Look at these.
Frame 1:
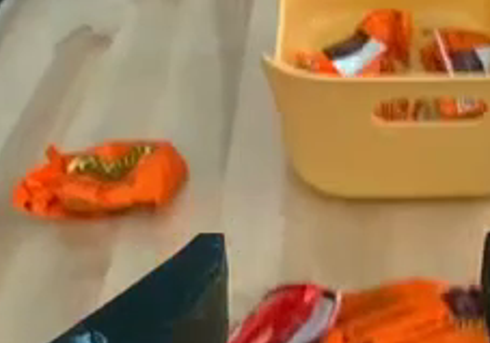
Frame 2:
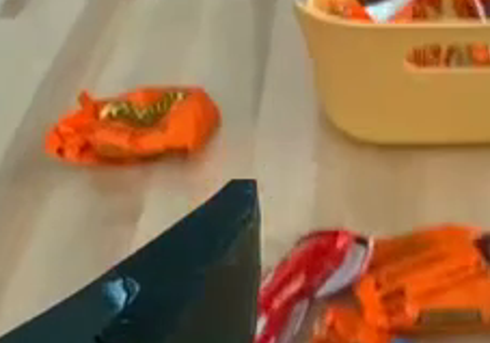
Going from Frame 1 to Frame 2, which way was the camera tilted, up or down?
down
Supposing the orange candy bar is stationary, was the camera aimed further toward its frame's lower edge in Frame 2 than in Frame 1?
yes
